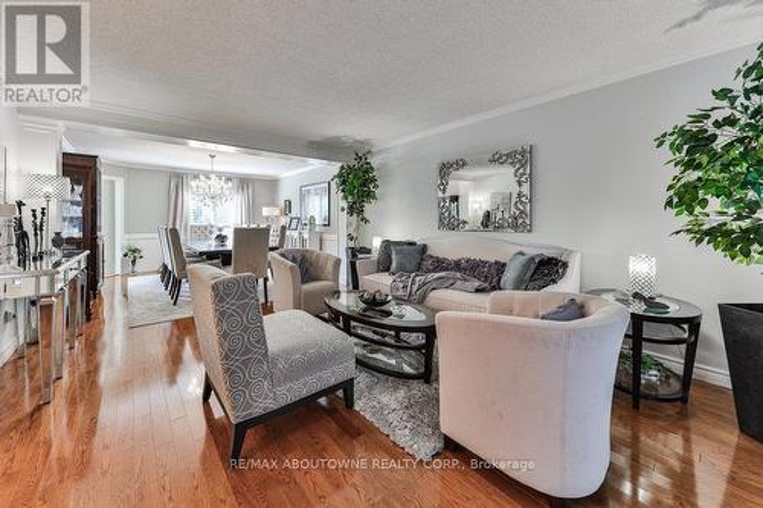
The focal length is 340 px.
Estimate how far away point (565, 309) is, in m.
1.477
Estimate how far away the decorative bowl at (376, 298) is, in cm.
270.5
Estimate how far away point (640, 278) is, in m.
2.375
